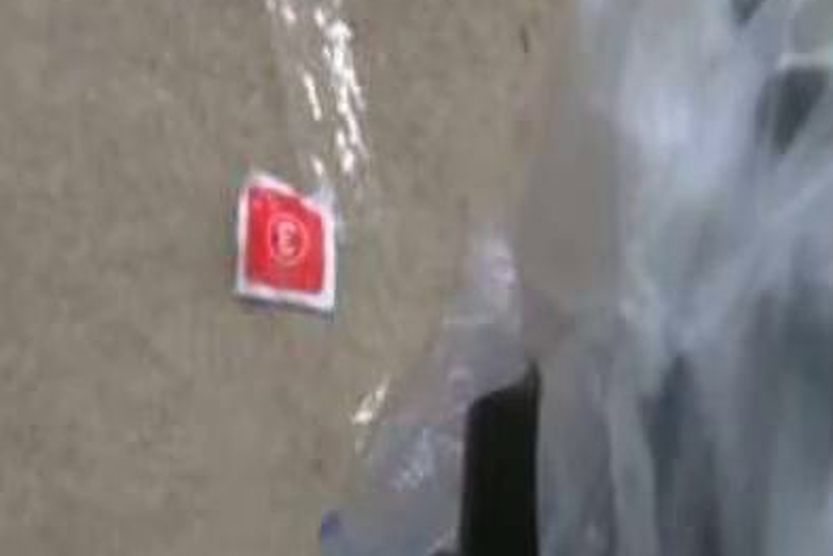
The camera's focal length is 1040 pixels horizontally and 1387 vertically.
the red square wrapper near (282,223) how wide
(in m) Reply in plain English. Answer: From the image, the width of the red square wrapper near (282,223) is estimated at 0.046 meters.
